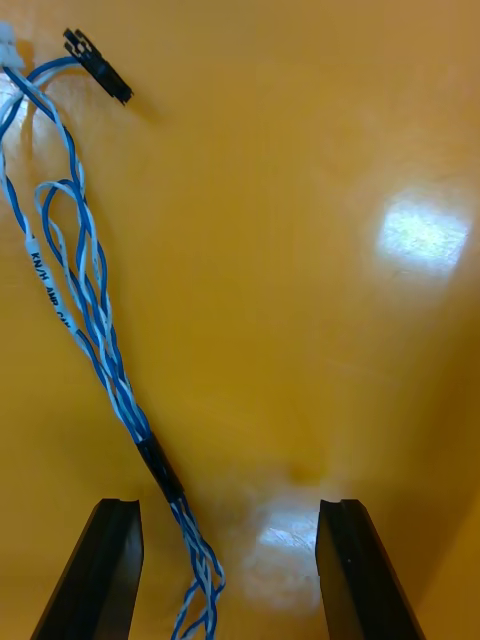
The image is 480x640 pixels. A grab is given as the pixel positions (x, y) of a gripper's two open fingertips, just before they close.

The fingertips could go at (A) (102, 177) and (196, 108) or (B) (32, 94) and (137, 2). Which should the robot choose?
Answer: B

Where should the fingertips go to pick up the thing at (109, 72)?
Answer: [[58, 120], [150, 28]]

